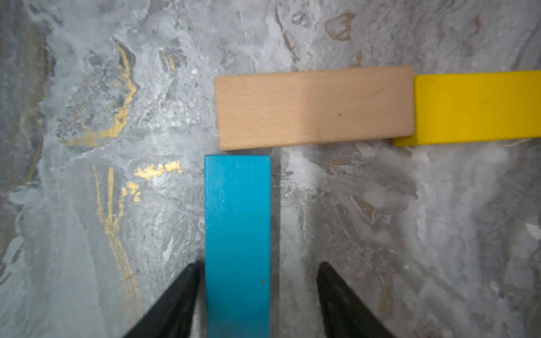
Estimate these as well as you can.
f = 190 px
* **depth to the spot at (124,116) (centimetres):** 9.2
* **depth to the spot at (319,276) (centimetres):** 9.4
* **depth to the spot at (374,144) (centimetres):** 10.1
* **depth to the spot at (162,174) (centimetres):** 9.4
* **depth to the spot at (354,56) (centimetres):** 9.8
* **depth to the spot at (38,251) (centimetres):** 9.2
